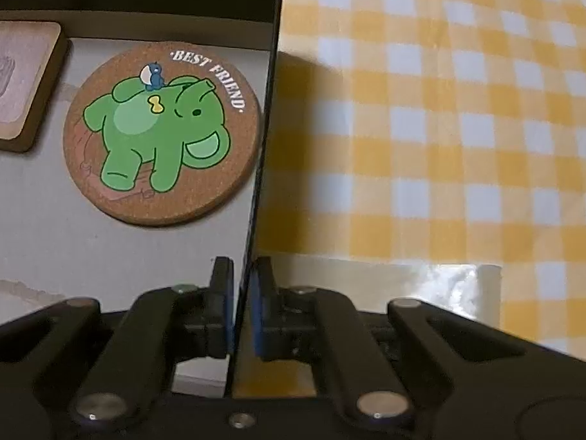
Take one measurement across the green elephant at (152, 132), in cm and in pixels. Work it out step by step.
Real span ≈ 6.0 cm
Edges: (105, 146), (224, 113)
Span in pixels = sqrt((224 - 105)^2 + (146 - 113)^2) = 123 px
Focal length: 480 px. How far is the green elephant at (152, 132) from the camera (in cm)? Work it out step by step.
Distance from the camera = focal length * real span / span in pixels = 480 * 6.0 / 123 = 23.4 cm
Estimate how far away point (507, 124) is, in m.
0.236
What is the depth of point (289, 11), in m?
0.267
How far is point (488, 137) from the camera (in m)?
0.233
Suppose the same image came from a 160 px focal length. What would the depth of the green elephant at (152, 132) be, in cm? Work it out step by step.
Distance from the camera = focal length * real span / span in pixels = 160 * 6.0 / 123 = 7.8 cm
